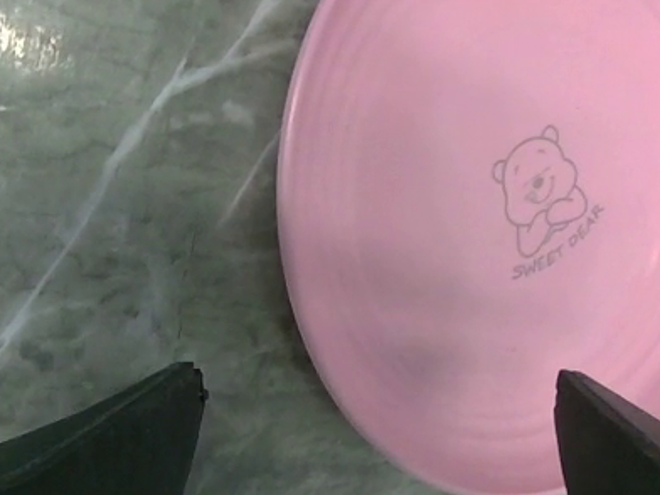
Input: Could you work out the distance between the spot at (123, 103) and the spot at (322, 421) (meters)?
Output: 0.106m
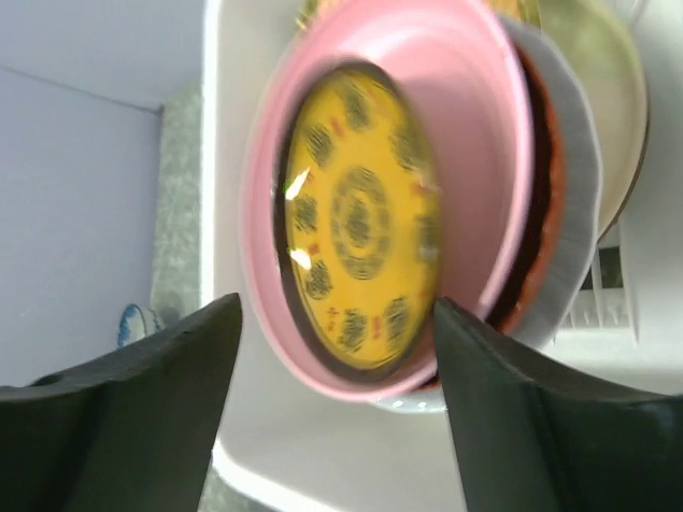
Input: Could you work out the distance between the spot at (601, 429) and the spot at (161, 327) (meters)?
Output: 0.690m
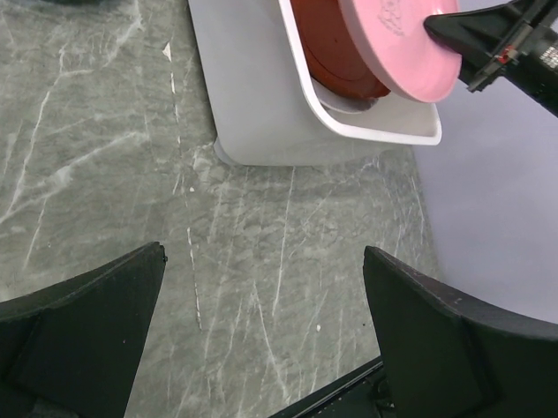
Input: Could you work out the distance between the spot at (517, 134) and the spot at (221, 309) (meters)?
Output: 0.684m
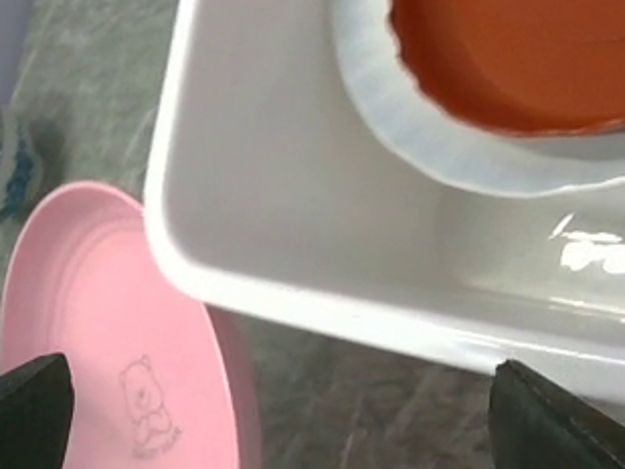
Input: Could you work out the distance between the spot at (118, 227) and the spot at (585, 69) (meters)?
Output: 0.209m
